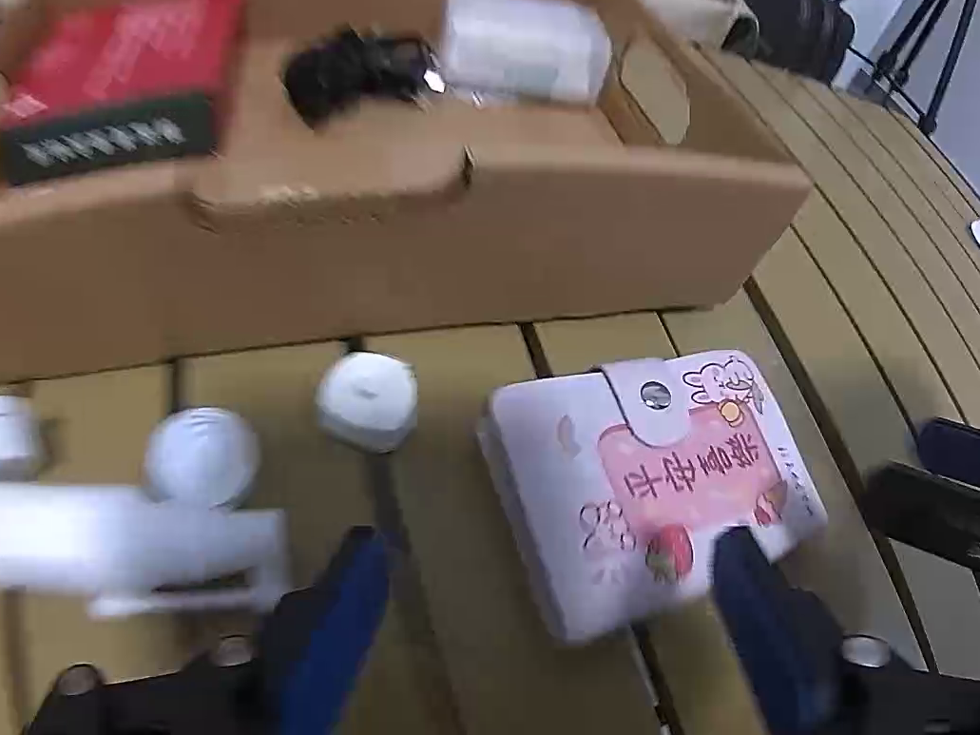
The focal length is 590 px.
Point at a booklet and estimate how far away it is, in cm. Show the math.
Position in the image: (650, 483)
Endpoints: (605, 365), (697, 599)
Apparent size = sqrt((697 - 605)^2 + (599 - 365)^2) = 251 px
True size ≈ 7.4 cm
Distance = focal length * true size / apparent size = 590 * 7.4 / 251 = 17.4 cm
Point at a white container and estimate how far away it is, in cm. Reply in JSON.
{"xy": [522, 46], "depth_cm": 25.0}
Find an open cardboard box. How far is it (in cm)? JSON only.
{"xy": [327, 274], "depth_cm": 14.7}
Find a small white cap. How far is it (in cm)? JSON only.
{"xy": [367, 402], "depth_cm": 15.6}
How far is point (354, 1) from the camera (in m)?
0.250
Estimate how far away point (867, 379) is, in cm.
24.9
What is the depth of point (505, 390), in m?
0.162
